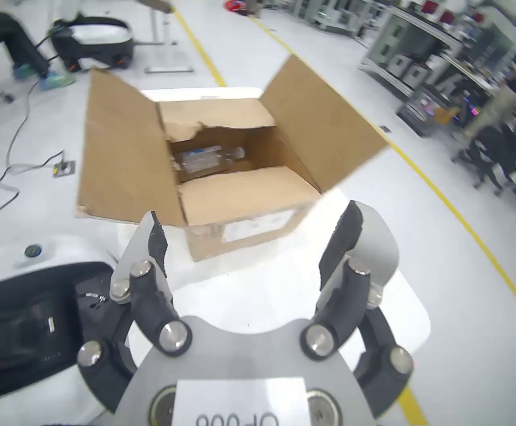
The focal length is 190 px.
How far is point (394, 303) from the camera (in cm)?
42.2
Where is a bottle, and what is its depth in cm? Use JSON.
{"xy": [201, 161], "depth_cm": 45.4}
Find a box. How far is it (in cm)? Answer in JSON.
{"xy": [301, 138], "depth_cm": 36.4}
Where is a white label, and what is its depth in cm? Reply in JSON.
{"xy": [276, 401], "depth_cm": 4.9}
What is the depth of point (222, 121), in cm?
38.3
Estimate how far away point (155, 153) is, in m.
0.291
